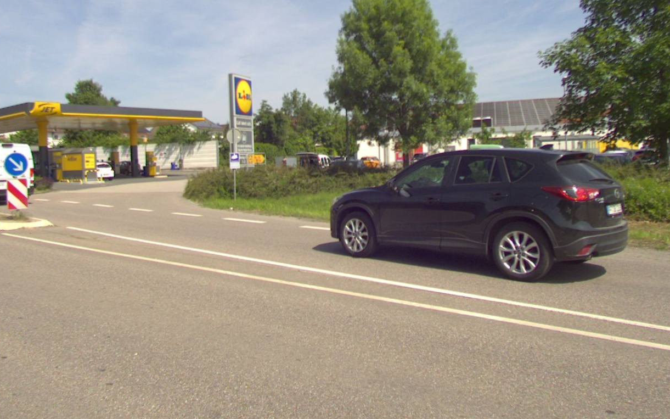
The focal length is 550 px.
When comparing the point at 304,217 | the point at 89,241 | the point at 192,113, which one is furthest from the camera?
the point at 192,113

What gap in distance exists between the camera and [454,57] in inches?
834

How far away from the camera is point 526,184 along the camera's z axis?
23.1 feet

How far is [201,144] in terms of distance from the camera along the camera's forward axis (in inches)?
2541

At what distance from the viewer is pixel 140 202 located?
2342 cm

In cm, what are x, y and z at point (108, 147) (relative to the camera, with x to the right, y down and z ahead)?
(-2911, -767, 6809)

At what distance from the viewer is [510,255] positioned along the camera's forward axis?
7029 millimetres

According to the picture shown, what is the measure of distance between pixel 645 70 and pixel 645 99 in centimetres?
105

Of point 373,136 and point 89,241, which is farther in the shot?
point 373,136

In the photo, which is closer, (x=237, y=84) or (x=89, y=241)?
(x=89, y=241)

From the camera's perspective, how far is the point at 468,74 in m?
20.4

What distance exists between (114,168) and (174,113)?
10333 mm

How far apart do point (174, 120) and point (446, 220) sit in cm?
4452

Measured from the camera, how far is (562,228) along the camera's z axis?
22.4 ft

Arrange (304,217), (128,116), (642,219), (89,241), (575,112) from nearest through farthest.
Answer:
(642,219) → (89,241) → (304,217) → (575,112) → (128,116)

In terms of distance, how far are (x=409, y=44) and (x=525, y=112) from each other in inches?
2485

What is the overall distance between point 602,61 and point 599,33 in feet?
5.57

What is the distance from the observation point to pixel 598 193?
6453 millimetres

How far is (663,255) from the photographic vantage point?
6.15 metres

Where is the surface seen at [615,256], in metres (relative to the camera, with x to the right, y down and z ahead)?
(3.10, 0.50, 6.35)

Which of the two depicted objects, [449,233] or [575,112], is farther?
[575,112]

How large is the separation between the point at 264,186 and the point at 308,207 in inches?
138

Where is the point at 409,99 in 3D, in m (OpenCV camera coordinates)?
(2.64, -3.82, 19.53)
